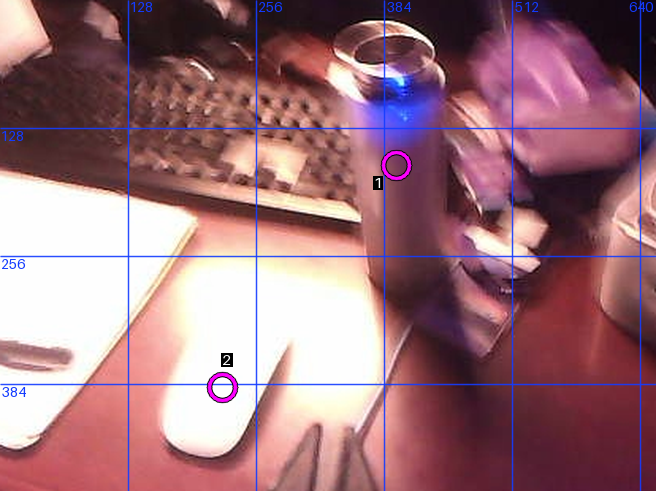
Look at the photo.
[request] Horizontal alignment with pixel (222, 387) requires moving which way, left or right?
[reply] left
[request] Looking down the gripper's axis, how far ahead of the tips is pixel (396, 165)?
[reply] 35.1 cm
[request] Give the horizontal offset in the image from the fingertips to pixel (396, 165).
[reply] right by 0.3 cm
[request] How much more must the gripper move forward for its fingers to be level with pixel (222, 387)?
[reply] 28.4 cm
